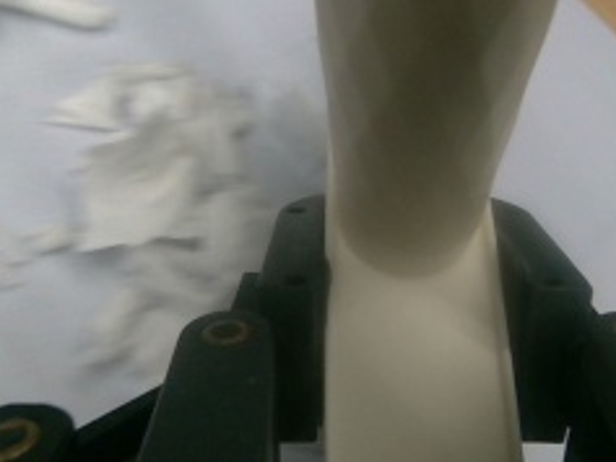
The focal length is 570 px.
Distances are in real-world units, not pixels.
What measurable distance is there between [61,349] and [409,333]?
8.3 centimetres

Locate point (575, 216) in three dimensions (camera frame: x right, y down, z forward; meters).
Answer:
(0.098, -0.005, 0.199)

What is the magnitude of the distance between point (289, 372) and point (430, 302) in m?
0.02

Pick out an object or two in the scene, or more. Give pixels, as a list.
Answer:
- brush [427,151]

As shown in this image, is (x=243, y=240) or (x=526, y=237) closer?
(x=526, y=237)

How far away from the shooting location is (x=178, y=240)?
148mm

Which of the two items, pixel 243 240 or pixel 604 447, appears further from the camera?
pixel 243 240

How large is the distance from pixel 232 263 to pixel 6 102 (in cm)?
7.1

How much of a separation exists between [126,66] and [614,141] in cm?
19.1

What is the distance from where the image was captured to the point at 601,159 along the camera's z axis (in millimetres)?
219

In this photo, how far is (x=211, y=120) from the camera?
0.17 metres

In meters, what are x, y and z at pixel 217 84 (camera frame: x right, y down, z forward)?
(-0.028, -0.045, 0.176)

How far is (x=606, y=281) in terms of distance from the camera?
189 mm

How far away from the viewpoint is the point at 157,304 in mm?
139

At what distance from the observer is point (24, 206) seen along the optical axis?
0.14 metres

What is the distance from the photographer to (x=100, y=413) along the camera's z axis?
125 mm

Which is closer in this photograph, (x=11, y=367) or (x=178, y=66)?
(x=11, y=367)

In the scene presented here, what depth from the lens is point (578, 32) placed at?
256mm
